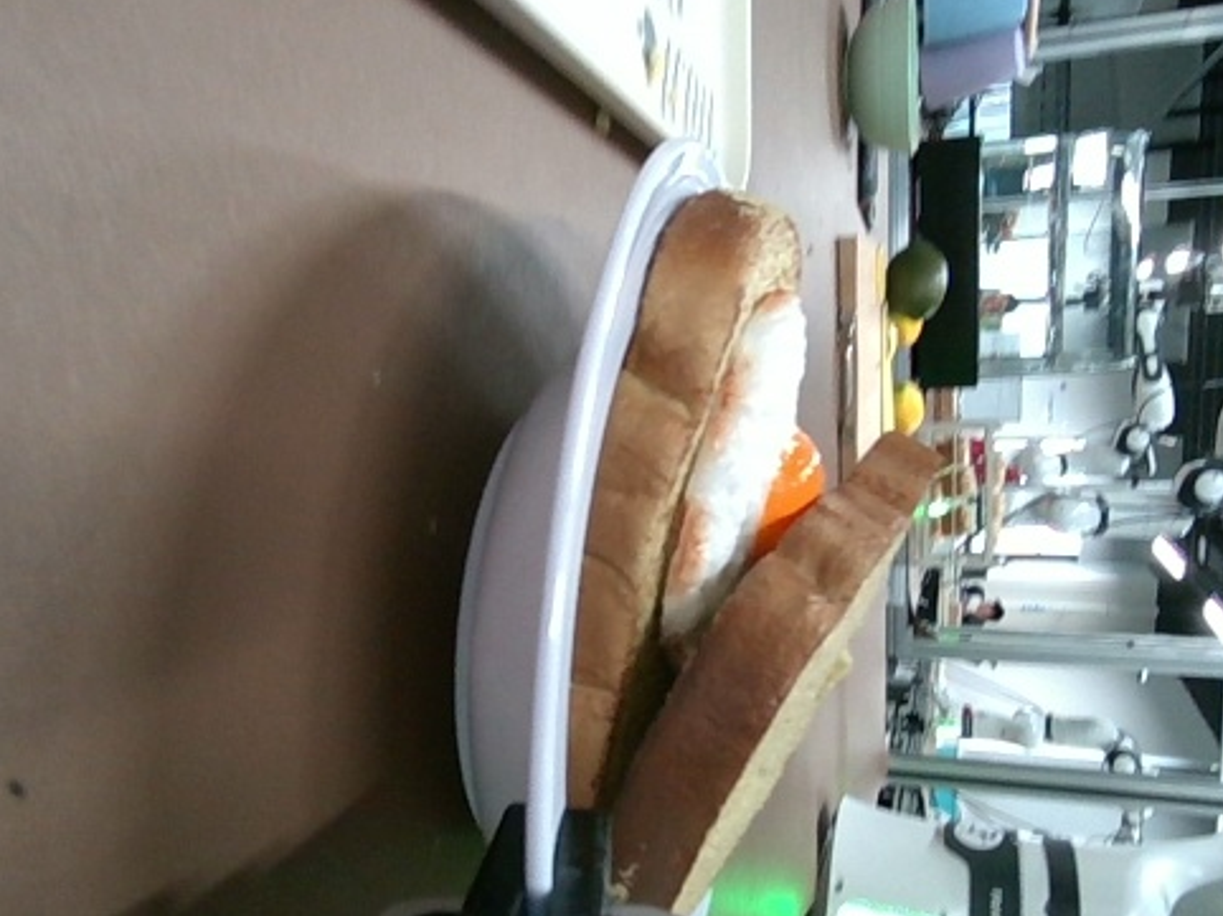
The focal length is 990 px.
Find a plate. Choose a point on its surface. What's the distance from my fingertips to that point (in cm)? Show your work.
Where the fingertips would meet: at (550, 898), depth ≈ 16.4 cm
Plate: at (521, 577), depth ≈ 16.5 cm
Forward = object depth − fingertip depth = 16.5 − 16.4 = 0.1 cm
Right of the fingertips ≈ -0.5 cm
Down from the fingertips ≈ -5.4 cm
Total distance = √(forward² + right² + down²) = √(0.1² + (-0.5)² + (-5.4)²) = 5.4 cm
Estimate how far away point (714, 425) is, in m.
0.186
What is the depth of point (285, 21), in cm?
15.4
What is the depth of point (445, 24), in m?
0.201
